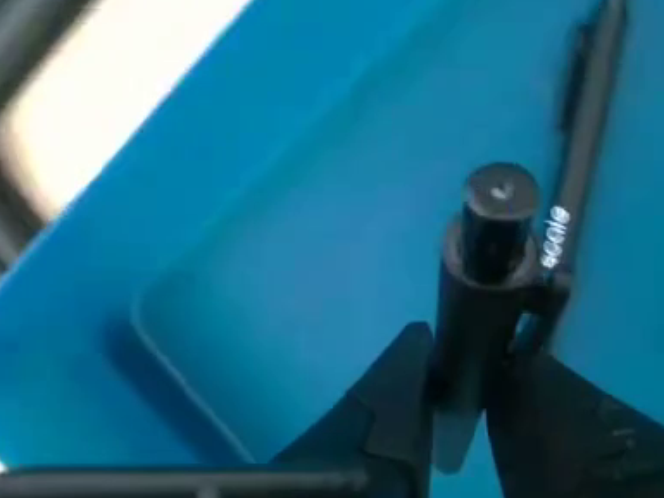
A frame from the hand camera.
Of the point at [480, 455] and the point at [190, 398], which lies nearer to the camera? Answer in JSON. Answer: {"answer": "point at [480, 455]"}
Please tell me the depth of the point at [118, 304] as seen from the camera. Measure in inches. Round it. Answer in JSON. Answer: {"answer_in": 9}
Which of the point at [442, 336] or the point at [494, 112] is the shorter distance from the camera? Answer in JSON. Answer: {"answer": "point at [442, 336]"}
what depth is the point at [9, 417] at
Measure in inches. Round it. Answer in JSON. Answer: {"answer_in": 8}
need distance the point at [582, 28] to the point at [442, 336]
Measure in inches. Round it. Answer in JSON. Answer: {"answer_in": 5}
Tell me the distance between the point at [190, 398] and the point at [9, 417]. Measure in inches. Round it. Answer in JSON. Answer: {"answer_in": 3}
How much distance separates the camera from the point at [582, 28] in inches? Round it. Answer in JSON. Answer: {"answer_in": 6}
